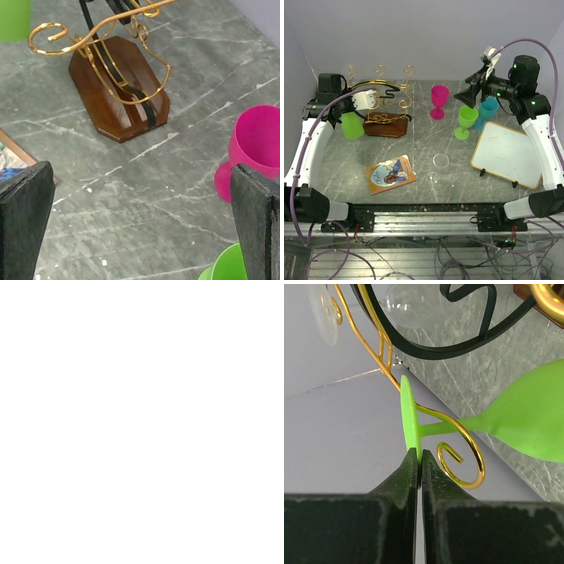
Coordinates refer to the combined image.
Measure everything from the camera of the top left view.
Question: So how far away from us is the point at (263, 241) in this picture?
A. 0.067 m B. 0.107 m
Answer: B. 0.107 m

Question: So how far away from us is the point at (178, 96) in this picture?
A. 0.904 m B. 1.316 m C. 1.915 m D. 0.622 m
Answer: D. 0.622 m

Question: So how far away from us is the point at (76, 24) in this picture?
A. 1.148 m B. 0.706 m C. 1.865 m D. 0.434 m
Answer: B. 0.706 m

